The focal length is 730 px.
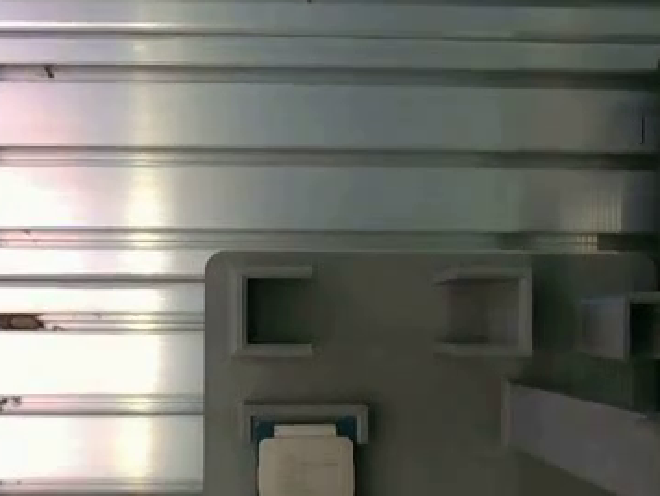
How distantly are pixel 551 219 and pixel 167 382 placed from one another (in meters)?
0.202

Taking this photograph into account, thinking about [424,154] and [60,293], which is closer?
[60,293]

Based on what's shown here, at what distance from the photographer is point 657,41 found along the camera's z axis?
1.256 feet

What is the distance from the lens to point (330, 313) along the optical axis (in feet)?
1.129

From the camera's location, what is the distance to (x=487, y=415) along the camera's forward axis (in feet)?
1.145

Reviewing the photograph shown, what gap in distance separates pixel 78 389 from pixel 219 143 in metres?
0.135

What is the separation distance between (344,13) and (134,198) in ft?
0.445

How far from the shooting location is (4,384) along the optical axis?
0.330 m

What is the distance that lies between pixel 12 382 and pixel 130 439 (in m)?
0.062

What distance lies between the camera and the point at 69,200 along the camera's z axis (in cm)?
34.1

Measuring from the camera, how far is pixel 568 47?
0.375 metres

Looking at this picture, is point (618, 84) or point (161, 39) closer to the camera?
point (161, 39)

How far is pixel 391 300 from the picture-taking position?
34.8 centimetres

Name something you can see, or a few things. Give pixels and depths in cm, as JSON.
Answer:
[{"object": "cpu", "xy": [302, 474], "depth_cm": 32.2}, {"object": "grey fixture", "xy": [450, 421], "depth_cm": 34.7}, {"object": "slatted table", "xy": [320, 104], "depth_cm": 35.9}]

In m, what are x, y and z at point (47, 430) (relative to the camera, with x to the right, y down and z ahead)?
(-0.134, 0.086, 0.331)

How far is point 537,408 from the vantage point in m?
0.315

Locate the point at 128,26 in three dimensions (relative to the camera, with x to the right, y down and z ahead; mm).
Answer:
(-97, -106, 351)
